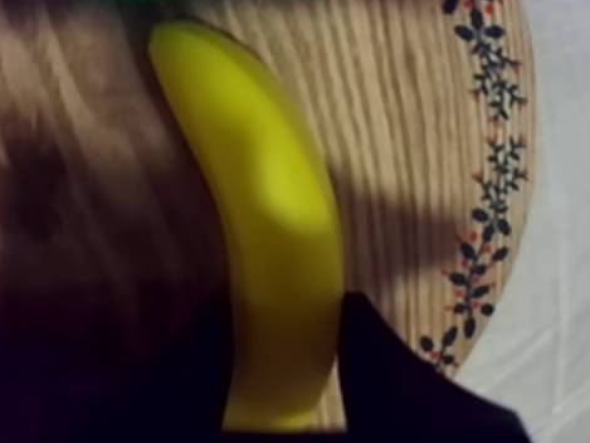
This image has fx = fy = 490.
point column 564, row 155 range from camera (inches): 7.1
pixel of the banana: column 271, row 222
